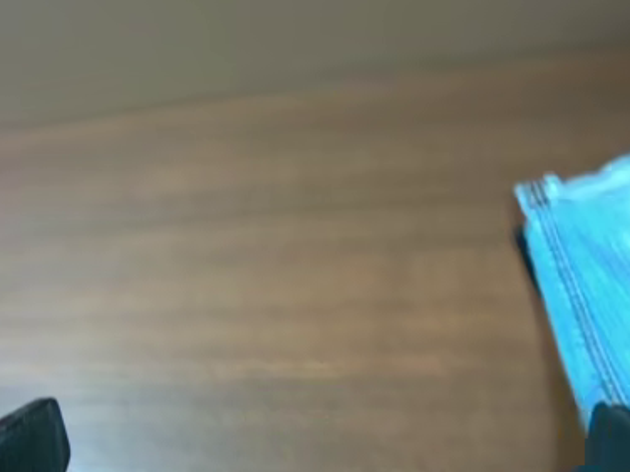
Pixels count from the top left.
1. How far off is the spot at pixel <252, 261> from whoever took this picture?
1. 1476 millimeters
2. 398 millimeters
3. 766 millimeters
2
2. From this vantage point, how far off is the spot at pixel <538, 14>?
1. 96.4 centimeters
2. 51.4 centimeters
2
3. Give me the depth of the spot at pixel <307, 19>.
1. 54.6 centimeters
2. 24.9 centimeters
1
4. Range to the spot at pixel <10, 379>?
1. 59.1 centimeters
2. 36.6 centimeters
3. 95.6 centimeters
2
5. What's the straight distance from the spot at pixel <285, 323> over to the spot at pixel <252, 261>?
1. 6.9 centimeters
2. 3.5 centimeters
1
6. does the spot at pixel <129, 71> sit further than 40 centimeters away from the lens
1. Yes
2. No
1
